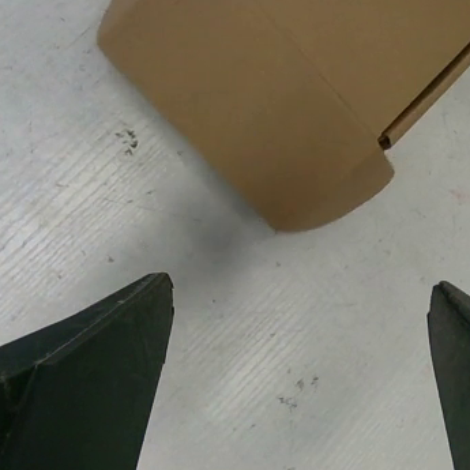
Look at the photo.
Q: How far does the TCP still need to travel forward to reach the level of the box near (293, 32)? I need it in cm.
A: Around 11.5 cm
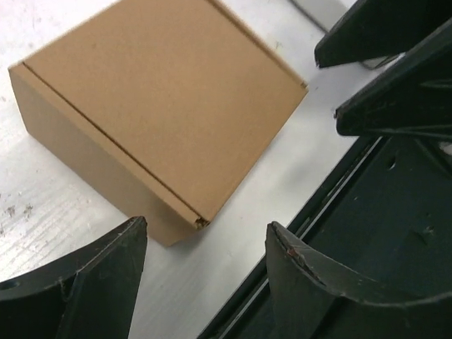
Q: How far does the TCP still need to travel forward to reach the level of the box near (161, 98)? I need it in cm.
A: Around 4.4 cm
